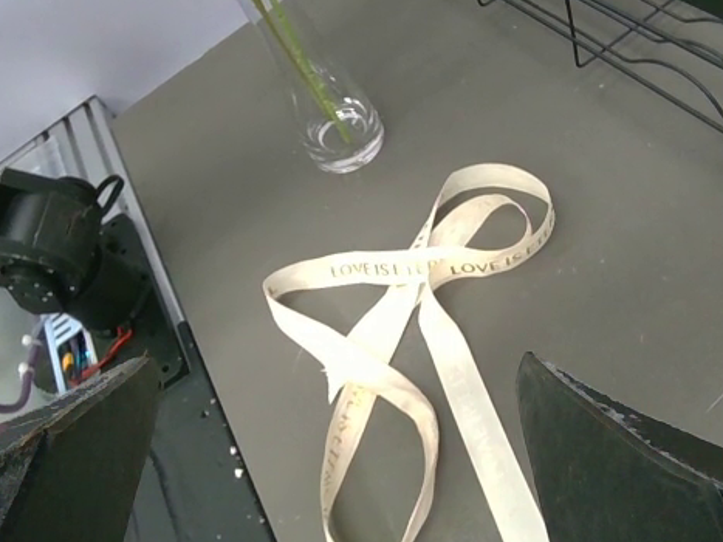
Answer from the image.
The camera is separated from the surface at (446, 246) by 44 cm.
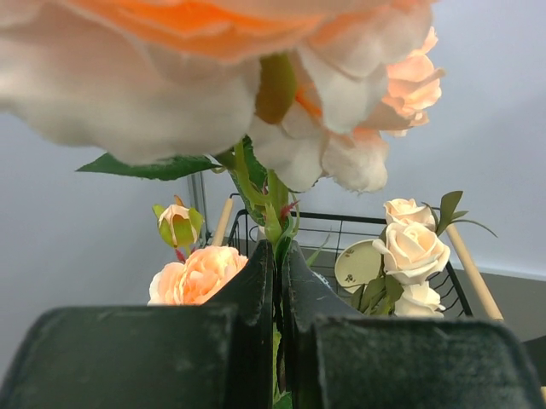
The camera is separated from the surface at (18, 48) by 5 cm.
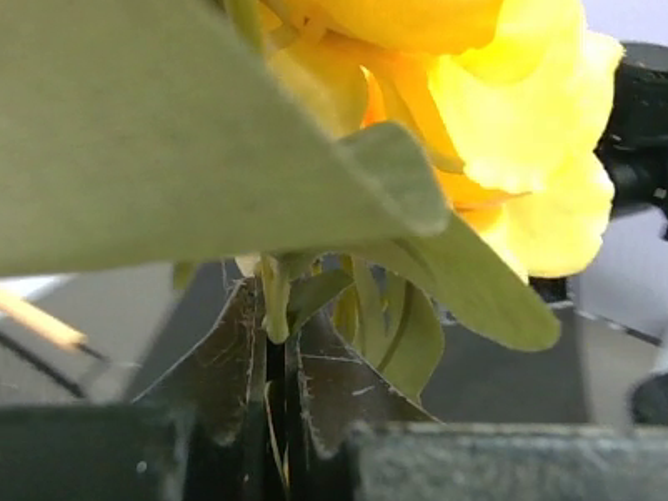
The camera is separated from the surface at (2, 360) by 77 cm.
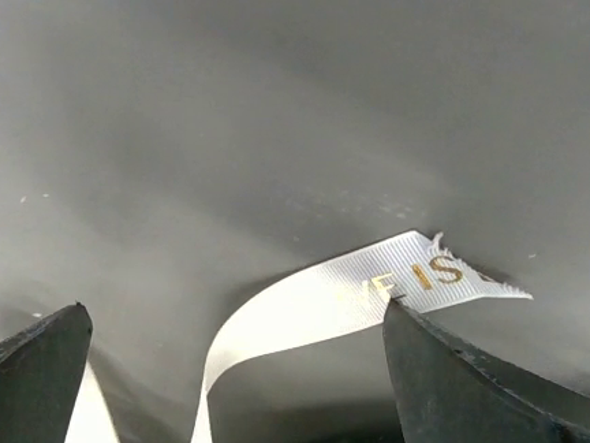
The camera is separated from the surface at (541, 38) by 10 cm.
